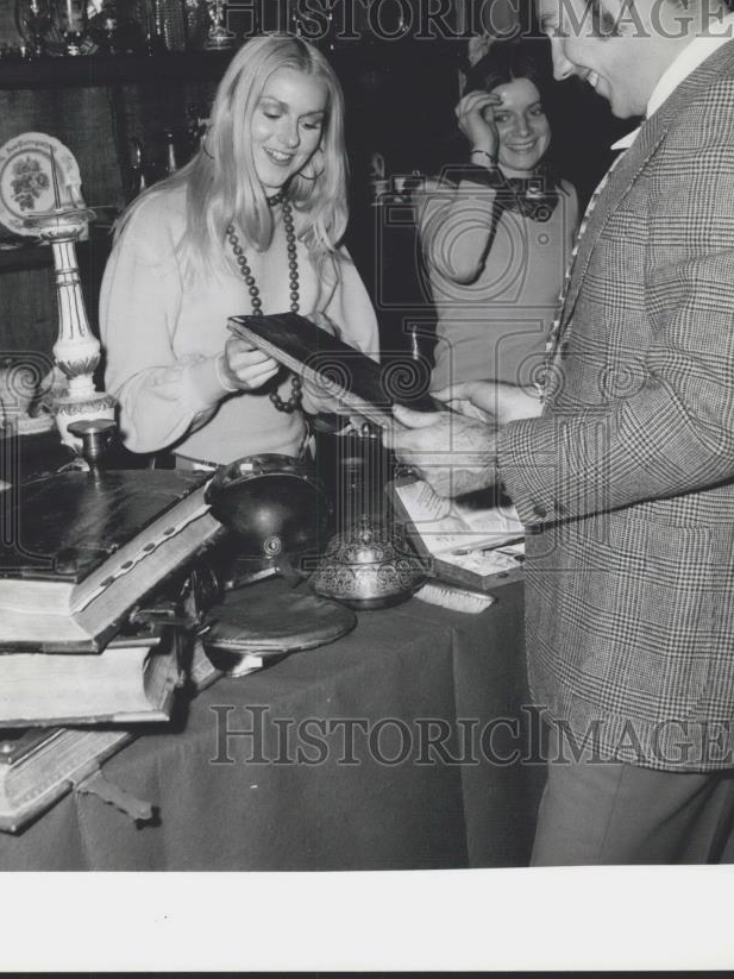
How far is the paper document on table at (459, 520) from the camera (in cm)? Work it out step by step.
Endpoints: (397, 499), (524, 533)
Actual size ≈ 18.7 cm
Size in the image = √((524 − 397)² + (533 − 499)²) = 131 px
Focal length ≈ 1020 px
Distance = focal length × actual size / size in the image = 1020 × 18.7 / 131 = 145.6 cm
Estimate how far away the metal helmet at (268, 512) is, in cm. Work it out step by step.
Endpoints: (205, 499), (318, 499)
Actual size ≈ 14.2 cm
Size in the image = 318 − 205 = 113 px
Distance = focal length × actual size / size in the image = 1020 × 14.2 / 113 = 128.2 cm
